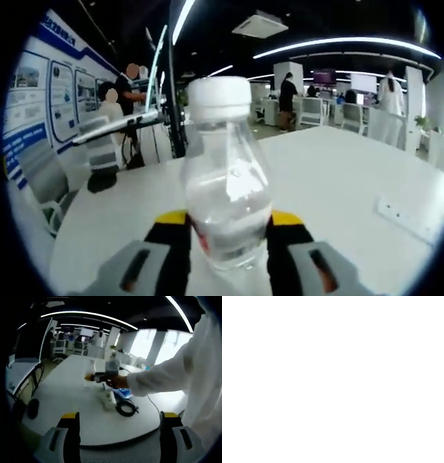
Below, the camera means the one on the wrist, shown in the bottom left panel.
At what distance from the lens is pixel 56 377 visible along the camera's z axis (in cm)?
38.6

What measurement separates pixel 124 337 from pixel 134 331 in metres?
1.222

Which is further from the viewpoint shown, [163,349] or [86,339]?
[86,339]

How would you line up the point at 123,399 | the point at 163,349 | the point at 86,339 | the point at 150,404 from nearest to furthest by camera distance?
1. the point at 123,399
2. the point at 150,404
3. the point at 163,349
4. the point at 86,339

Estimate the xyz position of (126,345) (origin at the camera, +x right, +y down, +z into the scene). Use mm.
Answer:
(635, -2548, 4786)

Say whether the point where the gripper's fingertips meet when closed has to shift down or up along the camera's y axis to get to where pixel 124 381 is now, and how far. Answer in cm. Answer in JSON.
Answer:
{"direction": "up", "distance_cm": 5.0}

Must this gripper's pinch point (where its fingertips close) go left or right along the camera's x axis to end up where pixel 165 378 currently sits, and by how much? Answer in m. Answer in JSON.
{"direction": "right", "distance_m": 0.171}

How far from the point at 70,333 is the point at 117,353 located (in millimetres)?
2675

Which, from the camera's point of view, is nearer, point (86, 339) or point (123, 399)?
point (123, 399)

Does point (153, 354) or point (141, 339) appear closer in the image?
point (153, 354)

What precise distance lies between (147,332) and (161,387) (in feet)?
13.907

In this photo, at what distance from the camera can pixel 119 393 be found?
410 millimetres

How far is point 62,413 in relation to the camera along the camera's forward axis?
219mm

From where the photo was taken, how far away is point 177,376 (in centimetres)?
19.3

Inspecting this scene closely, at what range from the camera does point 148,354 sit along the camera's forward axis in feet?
10.191

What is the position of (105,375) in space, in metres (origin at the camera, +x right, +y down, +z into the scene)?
(-0.062, -0.031, 0.373)

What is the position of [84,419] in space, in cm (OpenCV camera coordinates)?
(-13.4, 15.0, 24.6)

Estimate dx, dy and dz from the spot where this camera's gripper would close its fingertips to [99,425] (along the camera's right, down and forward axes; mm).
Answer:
(-70, 122, 123)

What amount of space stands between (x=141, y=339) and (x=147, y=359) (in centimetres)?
140.7

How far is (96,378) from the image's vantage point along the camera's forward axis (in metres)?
0.356

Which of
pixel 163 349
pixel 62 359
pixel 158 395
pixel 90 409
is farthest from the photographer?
pixel 163 349

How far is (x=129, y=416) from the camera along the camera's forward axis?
0.335 m

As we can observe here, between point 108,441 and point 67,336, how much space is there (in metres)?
3.779

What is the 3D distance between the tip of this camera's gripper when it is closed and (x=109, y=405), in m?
0.205

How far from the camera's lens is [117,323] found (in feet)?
13.144

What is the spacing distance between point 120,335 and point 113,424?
6684 millimetres

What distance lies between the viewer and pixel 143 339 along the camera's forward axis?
340.3 centimetres
